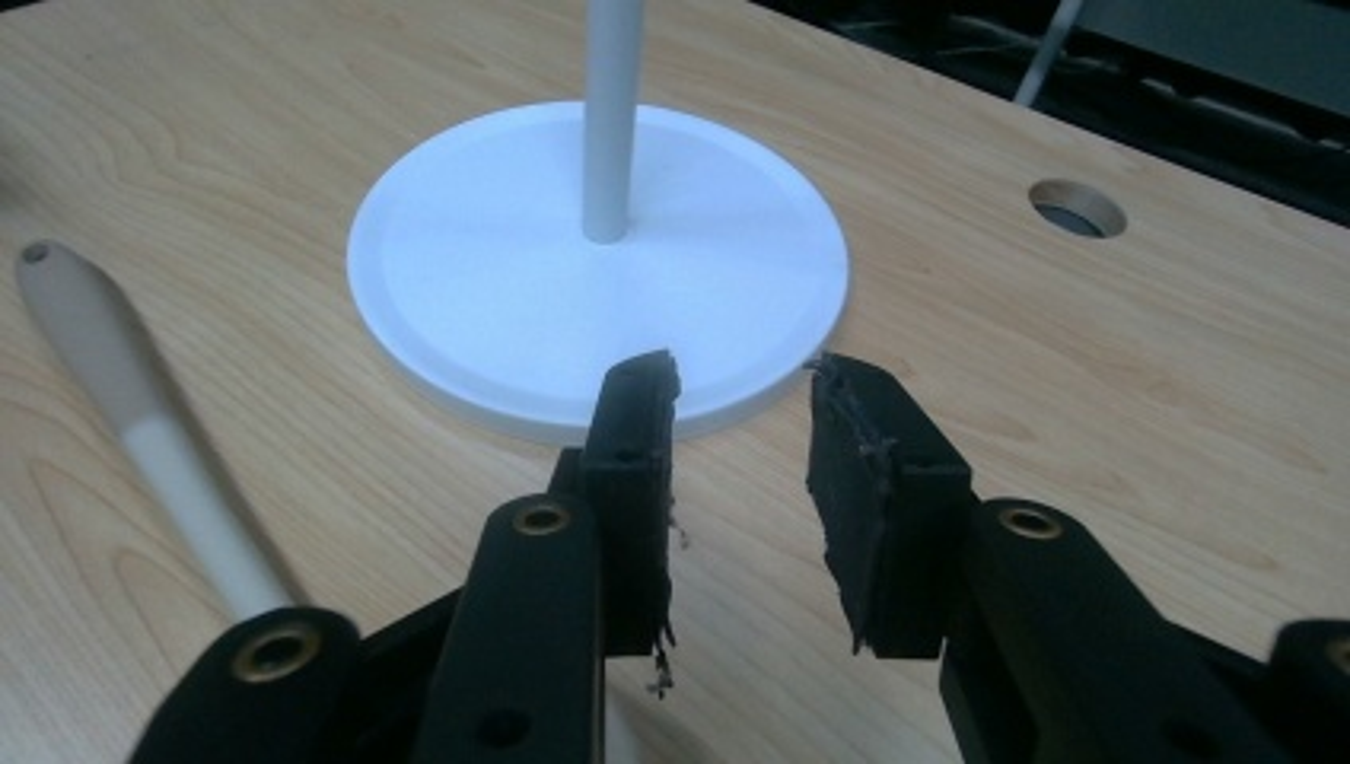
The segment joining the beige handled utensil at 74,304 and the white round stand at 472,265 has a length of 5.6 inches.
